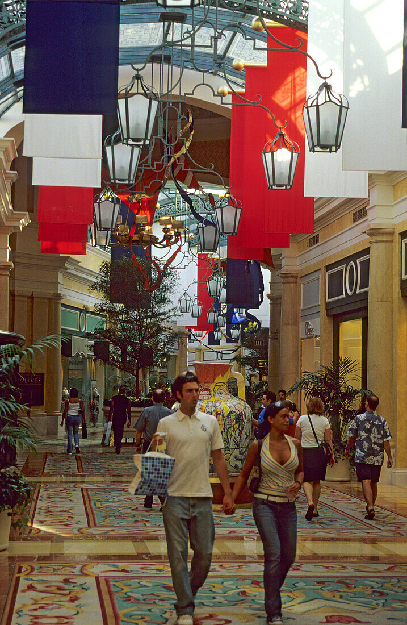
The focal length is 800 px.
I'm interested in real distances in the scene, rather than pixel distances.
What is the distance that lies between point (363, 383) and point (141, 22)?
7417mm

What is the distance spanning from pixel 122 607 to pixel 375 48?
15.0ft

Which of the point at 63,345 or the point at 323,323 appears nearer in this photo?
the point at 323,323

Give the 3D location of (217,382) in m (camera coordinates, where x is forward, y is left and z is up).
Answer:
(9.91, -0.17, -0.86)

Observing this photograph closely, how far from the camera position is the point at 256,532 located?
8.06m

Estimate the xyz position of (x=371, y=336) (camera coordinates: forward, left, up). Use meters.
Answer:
(13.30, -2.78, -0.39)

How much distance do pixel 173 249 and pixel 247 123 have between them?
2844 centimetres

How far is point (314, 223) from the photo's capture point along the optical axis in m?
17.6

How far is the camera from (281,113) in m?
10.0

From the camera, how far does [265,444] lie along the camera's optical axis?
5012mm

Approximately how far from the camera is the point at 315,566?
648 centimetres

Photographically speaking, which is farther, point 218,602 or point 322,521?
point 322,521

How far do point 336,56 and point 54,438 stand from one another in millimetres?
15933

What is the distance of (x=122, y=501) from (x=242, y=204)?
14.0 feet

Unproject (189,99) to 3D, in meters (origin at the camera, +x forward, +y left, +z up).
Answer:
(15.57, 0.27, 4.13)

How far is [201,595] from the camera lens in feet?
17.9

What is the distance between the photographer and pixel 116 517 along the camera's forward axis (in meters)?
8.81

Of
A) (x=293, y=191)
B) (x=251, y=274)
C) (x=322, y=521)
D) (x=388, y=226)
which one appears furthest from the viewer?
(x=251, y=274)

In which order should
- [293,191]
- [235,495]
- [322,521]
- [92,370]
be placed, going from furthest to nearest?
[92,370]
[293,191]
[322,521]
[235,495]

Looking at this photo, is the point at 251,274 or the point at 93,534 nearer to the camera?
the point at 93,534

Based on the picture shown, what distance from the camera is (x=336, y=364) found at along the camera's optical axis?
561 inches

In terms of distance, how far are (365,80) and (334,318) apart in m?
10.6

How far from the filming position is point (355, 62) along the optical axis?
6.43 m
